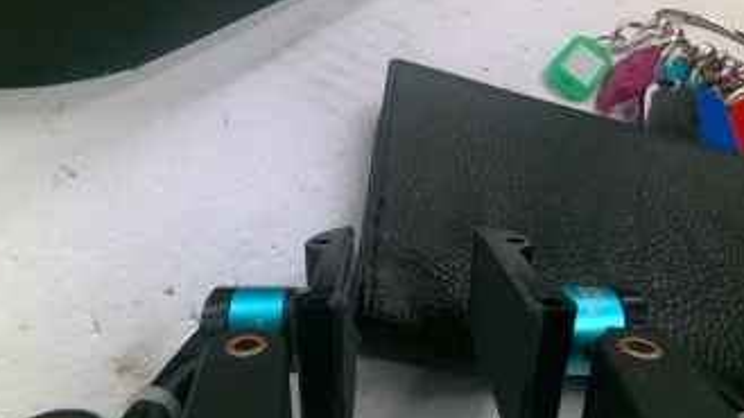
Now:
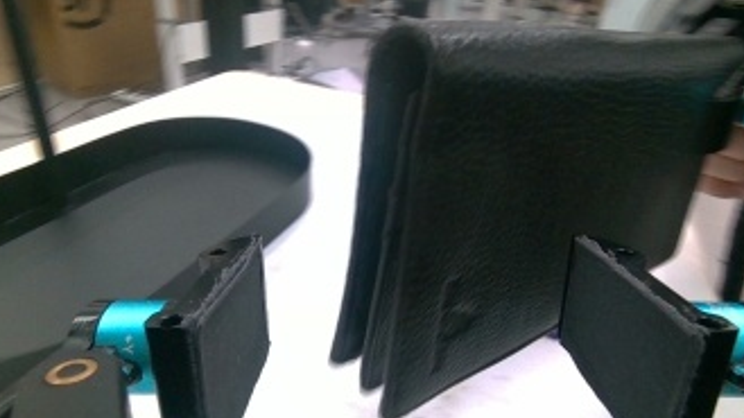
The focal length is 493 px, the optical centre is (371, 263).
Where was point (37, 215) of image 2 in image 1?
out of view
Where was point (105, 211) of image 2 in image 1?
out of view
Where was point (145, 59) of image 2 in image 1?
out of view
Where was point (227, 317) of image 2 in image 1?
on the gripper
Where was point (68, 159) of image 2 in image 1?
out of view
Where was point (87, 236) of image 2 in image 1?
out of view
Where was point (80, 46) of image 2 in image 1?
out of view
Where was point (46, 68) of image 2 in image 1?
out of view
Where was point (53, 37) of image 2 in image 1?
out of view
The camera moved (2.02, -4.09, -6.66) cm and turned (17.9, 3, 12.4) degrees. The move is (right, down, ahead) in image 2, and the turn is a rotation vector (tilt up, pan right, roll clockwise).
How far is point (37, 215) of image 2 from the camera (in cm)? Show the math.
In image 1: out of view, so can't triangulate
Depth by eye ≈ 31.6 cm
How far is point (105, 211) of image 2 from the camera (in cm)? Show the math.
In image 1: out of view, so can't triangulate
Depth by eye ≈ 33.1 cm
